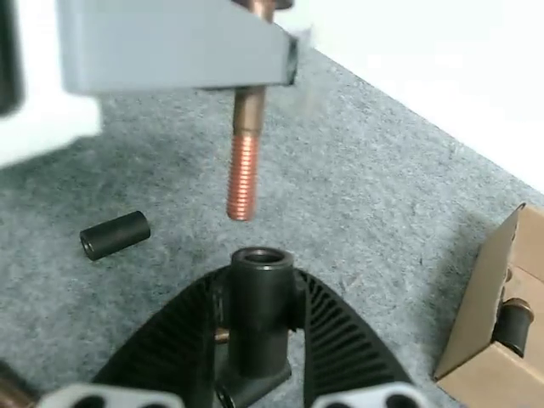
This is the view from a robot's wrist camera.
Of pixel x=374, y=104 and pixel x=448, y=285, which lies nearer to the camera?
pixel x=448, y=285

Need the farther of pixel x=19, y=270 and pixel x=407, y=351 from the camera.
pixel x=407, y=351

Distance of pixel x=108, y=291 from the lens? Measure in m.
approx. 0.203 m

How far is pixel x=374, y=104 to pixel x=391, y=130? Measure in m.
approx. 0.049 m

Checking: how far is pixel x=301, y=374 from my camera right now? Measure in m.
approx. 0.202 m

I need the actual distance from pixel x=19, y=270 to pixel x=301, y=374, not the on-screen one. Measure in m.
approx. 0.155 m

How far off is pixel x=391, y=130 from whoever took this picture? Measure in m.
approx. 0.416 m

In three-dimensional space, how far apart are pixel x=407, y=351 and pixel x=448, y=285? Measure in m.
approx. 0.073 m

